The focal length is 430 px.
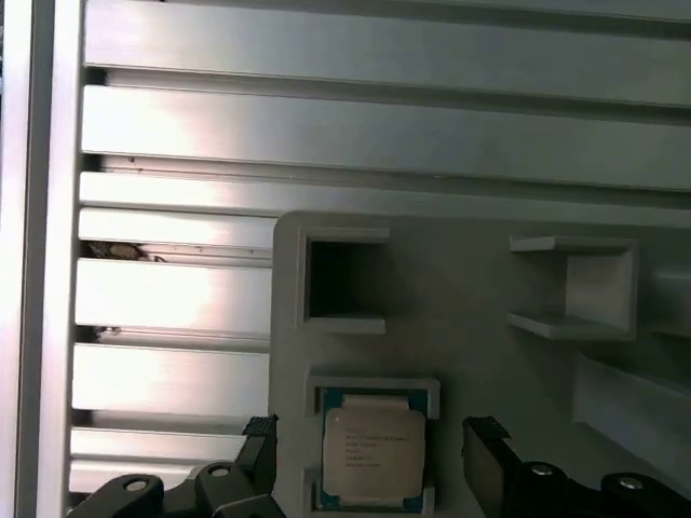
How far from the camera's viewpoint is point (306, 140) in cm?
19.7

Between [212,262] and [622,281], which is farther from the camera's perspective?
[212,262]

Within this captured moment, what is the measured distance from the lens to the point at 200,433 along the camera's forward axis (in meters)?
0.202

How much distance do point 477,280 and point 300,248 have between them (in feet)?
0.286

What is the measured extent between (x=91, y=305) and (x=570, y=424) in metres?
0.231

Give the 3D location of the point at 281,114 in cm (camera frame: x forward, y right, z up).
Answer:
(19.6, -2.9, 6.9)

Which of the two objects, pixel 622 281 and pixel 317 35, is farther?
pixel 317 35

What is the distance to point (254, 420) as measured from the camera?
0.439 ft

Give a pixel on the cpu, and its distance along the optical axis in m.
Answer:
[373,457], 0.180 m

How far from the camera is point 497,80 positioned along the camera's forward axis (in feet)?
0.649

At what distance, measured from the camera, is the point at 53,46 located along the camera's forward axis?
193mm

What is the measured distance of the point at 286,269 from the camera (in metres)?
0.193

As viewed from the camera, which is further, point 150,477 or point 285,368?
point 285,368

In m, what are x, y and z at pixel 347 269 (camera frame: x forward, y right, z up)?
(0.193, 0.001, -0.002)

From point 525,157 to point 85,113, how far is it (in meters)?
0.205

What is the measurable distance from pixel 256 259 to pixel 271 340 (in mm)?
38

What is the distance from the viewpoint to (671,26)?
0.199m

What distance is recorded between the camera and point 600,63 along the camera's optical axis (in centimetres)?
19.8
